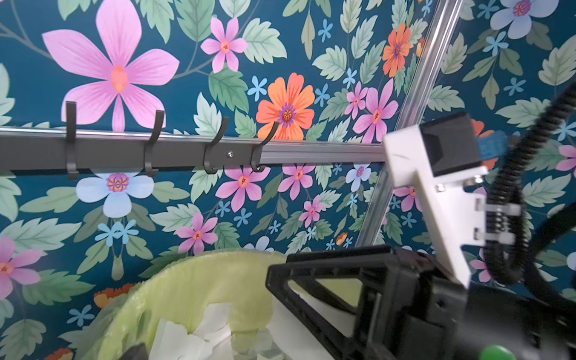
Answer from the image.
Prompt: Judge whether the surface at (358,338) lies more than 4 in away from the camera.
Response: Yes

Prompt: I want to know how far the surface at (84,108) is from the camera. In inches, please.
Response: 11.6 in

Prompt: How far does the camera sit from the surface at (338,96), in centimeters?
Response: 54.1 cm

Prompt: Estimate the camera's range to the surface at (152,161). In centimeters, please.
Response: 32.6 cm

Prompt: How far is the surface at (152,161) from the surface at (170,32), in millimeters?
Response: 138 mm

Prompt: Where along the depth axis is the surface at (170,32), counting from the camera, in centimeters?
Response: 32.1 cm

